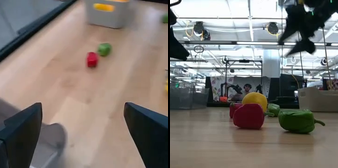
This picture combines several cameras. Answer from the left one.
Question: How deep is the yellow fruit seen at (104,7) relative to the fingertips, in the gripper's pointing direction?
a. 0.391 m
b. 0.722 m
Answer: a. 0.391 m

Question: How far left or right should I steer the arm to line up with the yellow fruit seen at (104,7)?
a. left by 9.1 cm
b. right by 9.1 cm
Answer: b. right by 9.1 cm

